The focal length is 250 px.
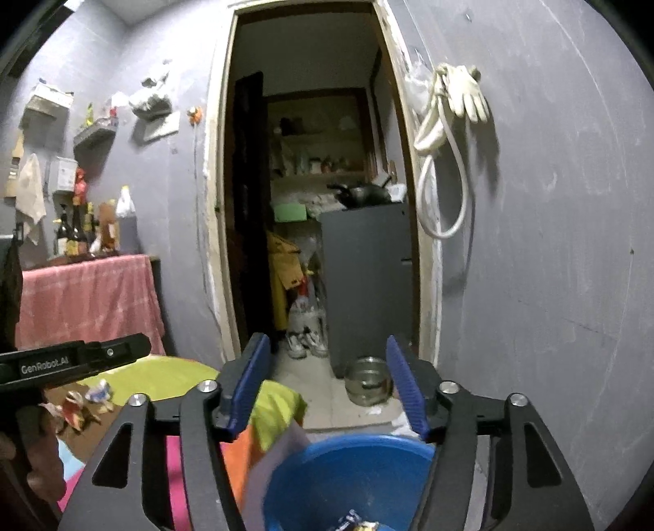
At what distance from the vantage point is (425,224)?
0.628m

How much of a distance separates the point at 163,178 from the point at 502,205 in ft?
3.471

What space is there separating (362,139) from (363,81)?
561 mm

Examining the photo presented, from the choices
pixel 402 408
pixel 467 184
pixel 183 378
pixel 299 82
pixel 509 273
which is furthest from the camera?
pixel 299 82

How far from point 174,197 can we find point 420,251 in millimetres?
856

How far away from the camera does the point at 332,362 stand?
118.4 centimetres

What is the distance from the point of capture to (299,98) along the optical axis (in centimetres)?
180.0

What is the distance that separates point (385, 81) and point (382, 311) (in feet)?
4.940

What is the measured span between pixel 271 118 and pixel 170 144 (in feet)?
4.797

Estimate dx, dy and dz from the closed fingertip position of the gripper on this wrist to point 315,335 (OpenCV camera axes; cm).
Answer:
(-5.7, 36.2, 141.9)

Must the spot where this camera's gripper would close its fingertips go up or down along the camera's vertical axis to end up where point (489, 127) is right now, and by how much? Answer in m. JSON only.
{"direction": "up", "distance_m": 0.417}

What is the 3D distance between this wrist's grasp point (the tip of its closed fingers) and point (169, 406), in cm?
8.4

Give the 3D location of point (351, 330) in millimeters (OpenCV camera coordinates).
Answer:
(125, 272, 1154)

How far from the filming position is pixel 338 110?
1.852 m

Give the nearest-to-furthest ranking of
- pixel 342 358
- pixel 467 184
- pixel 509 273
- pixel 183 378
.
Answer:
pixel 183 378
pixel 509 273
pixel 467 184
pixel 342 358

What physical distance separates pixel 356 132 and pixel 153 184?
168.6cm

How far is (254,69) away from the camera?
1.345m

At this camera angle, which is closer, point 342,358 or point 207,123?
point 207,123

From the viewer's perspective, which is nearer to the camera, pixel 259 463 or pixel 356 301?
pixel 259 463

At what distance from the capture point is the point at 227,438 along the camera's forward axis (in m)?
0.063

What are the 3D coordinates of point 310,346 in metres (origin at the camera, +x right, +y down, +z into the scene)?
(-0.092, 0.472, 1.546)

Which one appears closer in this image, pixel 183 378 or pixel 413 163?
pixel 183 378

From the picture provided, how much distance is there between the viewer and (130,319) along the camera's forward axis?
0.559 m

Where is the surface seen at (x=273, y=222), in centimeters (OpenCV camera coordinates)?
(-38.6, -37.7, 186.0)

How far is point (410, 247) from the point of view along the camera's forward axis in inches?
44.21

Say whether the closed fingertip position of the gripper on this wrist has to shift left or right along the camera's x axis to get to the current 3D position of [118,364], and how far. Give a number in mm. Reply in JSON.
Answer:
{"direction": "left", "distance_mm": 155}

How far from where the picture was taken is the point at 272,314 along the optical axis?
1.512 m
